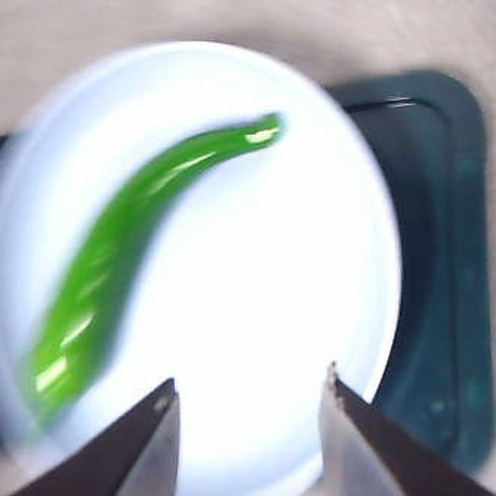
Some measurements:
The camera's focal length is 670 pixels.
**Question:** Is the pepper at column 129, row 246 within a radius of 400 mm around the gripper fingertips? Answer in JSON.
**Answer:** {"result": true}

